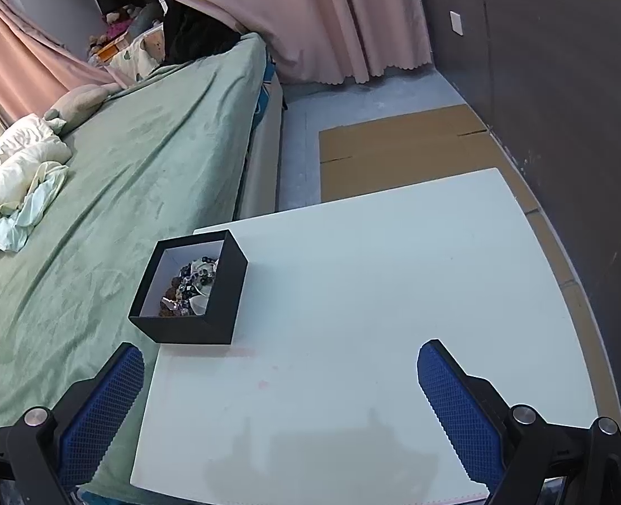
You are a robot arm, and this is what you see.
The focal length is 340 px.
farther of the spot at (x=105, y=42) and the spot at (x=287, y=19) = spot at (x=105, y=42)
true distance the spot at (x=105, y=42) to the spot at (x=287, y=19) (cm) = 135.8
d(the spot at (x=128, y=500), the spot at (x=345, y=248)) (cm) = 38.8
real distance the spot at (x=524, y=345) to the spot at (x=417, y=16) (cm) = 164.3
depth at the spot at (x=128, y=500) (cm) = 26.6
depth difference (the spot at (x=489, y=102) farther than the spot at (x=524, y=345)) (cm) = 80.1
the spot at (x=345, y=248) depth estimate (cm) = 39.7
the spot at (x=417, y=16) depth (from camera) (cm) = 131.6
